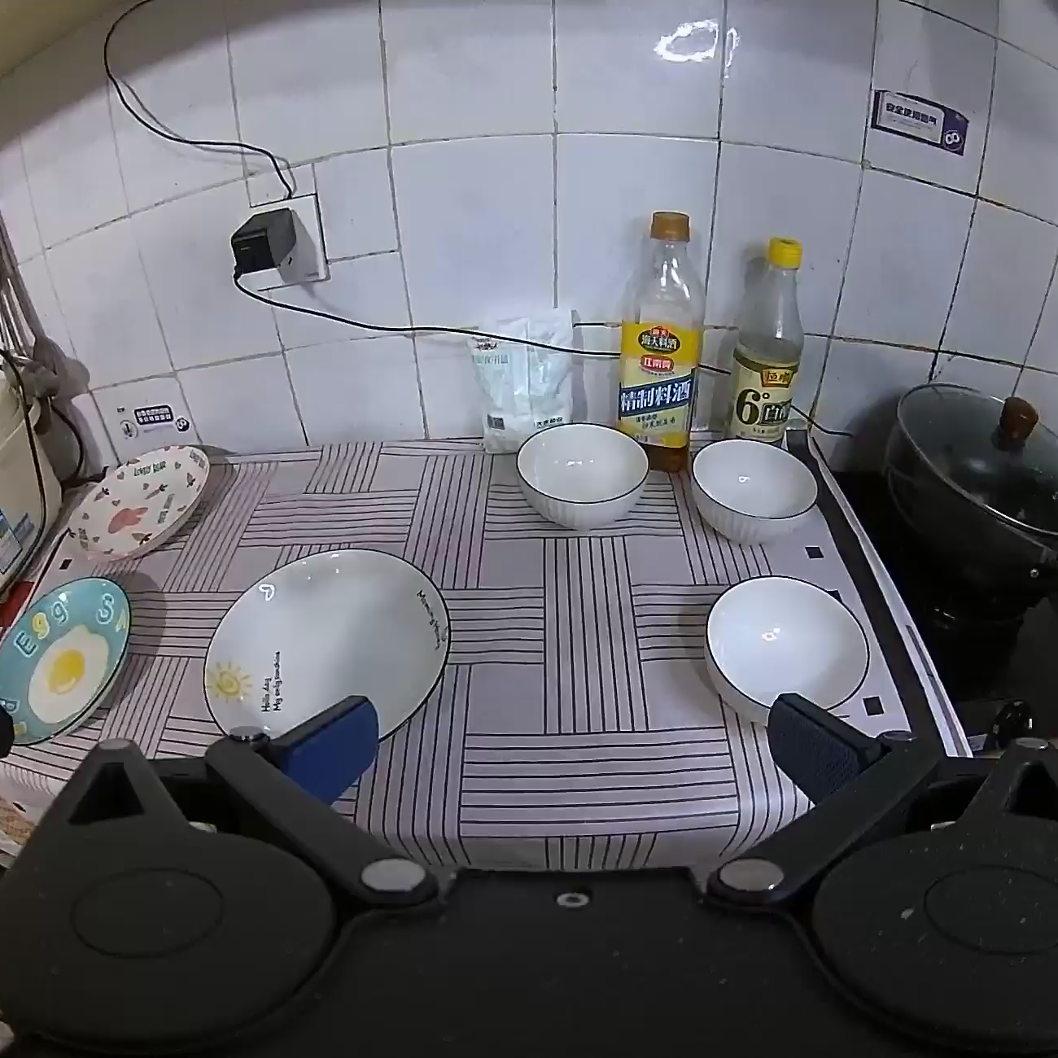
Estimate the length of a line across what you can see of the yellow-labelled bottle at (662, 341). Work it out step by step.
Physical size ~ 7.1 cm
Edges: (621, 337), (700, 345)
Apparent size = sqrt((700 - 621)**2 + (345 - 337)**2) = 79 px
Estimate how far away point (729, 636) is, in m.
0.427
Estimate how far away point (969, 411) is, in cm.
56.9
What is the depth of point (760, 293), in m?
0.499
